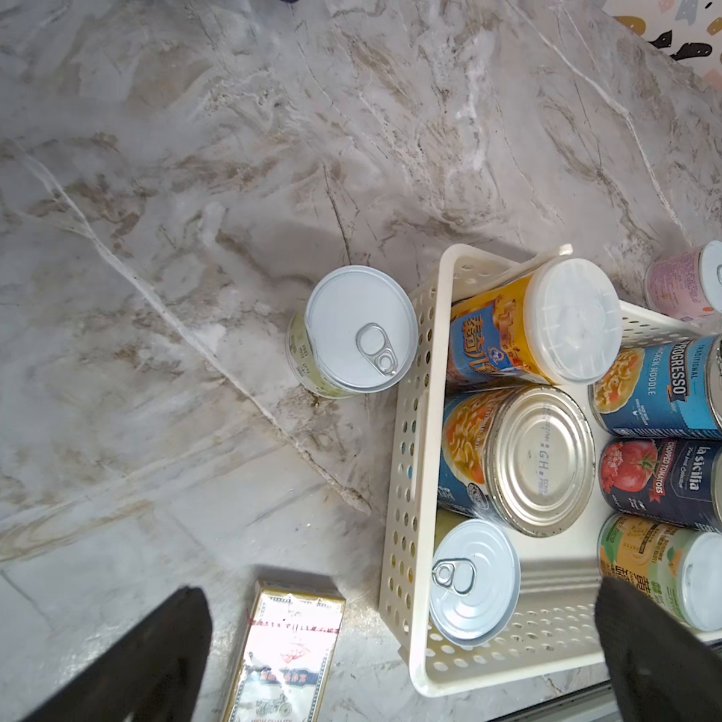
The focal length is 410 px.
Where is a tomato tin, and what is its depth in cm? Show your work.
Pixel: (689, 482)
Edges: (673, 523), (688, 440)
Size in the image = √((688 − 673)² + (523 − 440)²) = 84 px
Real size ≈ 6.9 cm
Distance from the camera = focal length × real size / size in the image = 410 × 6.9 / 84 = 33.7 cm
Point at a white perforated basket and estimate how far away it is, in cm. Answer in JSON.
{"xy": [549, 640], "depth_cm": 29.4}
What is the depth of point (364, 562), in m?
0.299
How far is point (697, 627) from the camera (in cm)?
32.9
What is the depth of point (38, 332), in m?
0.229
